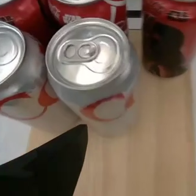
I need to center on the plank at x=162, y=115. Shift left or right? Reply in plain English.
In this image, the plank at x=162, y=115 sits on the gripper's right.

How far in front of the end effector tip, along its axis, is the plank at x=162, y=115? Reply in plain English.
In the gripper's forward direction, the gap from the tips to the plank at x=162, y=115 measures 0.119 m.

